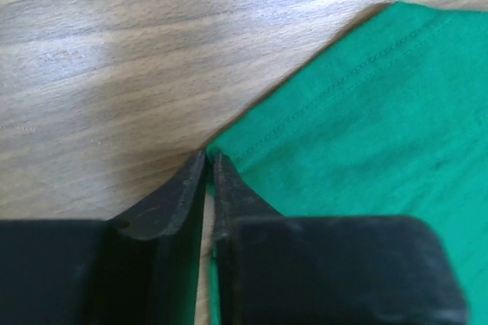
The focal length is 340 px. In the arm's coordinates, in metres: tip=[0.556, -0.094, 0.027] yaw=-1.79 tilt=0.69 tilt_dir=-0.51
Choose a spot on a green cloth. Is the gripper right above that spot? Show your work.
Green cloth: pixel (382, 128)
Where the gripper would land: (209, 158)
Gap right in the image ~ 0.081 m
Gap up in the image ~ 0.011 m
Image right, in the arm's axes = (cos(yaw), sin(yaw)) = (cos(-1.79), sin(-1.79)) = (-0.217, -0.976)
Image up, in the arm's axes = (-sin(yaw), cos(yaw)) = (0.976, -0.217)
Move = gap right * image right + gap up * image up = 0.081 * (-0.217, -0.976) + 0.011 * (0.976, -0.217) = (-0.007, -0.081) m
New position = tip + move = (0.556, -0.094) + (-0.007, -0.081) = (0.549, -0.175) m
Distance to move = sqrt((-0.007)**2 + (-0.081)**2) = 0.081 m
Lined up (within 0.02 m)? 0.081 >= 0.02, so no
